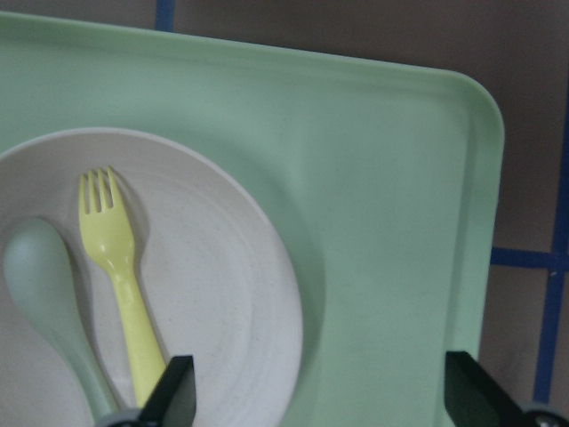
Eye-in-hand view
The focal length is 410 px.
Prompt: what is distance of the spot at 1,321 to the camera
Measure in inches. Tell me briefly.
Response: The distance from the camera to the spot at 1,321 is 8.5 in.

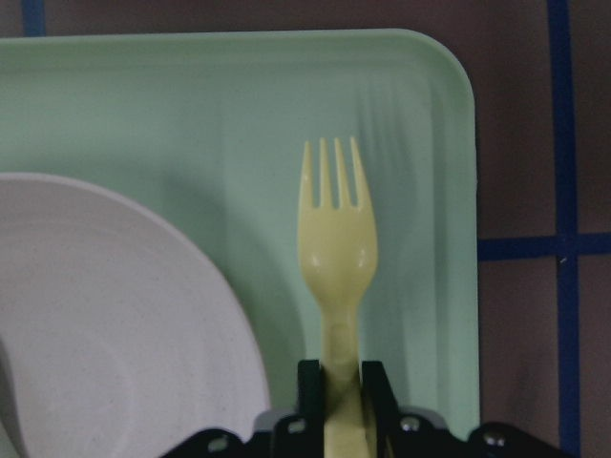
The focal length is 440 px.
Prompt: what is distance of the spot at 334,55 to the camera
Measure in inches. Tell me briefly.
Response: The distance from the camera to the spot at 334,55 is 7.9 in.

